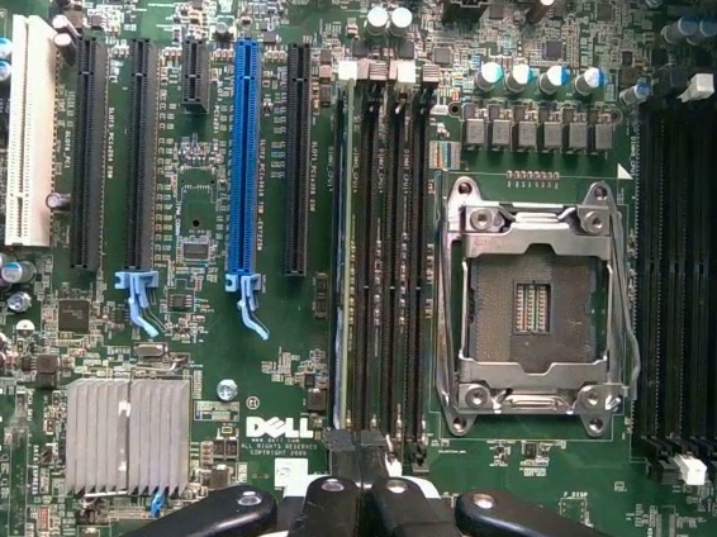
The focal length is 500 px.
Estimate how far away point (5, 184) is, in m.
0.197
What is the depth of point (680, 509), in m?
0.203
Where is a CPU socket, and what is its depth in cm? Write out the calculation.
Pixel: (536, 340)
Opposite edges: (536, 414), (538, 204)
Apparent span = sqrt((538 - 536)**2 + (414 - 204)**2) = 210 px
Actual span ~ 8.4 cm
Depth = focal length * actual span / apparent span = 500 * 8.4 / 210 = 20.0 cm
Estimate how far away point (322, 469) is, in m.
0.199
